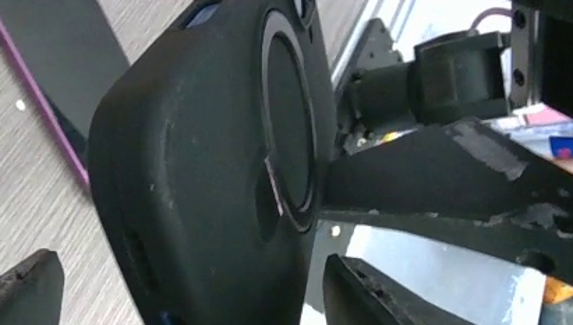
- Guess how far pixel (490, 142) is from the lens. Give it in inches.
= 8
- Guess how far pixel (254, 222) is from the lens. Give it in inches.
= 5
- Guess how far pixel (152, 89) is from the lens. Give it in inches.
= 3
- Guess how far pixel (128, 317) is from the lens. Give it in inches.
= 14
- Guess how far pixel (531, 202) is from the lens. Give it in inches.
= 7
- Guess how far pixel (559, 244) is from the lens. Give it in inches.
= 6
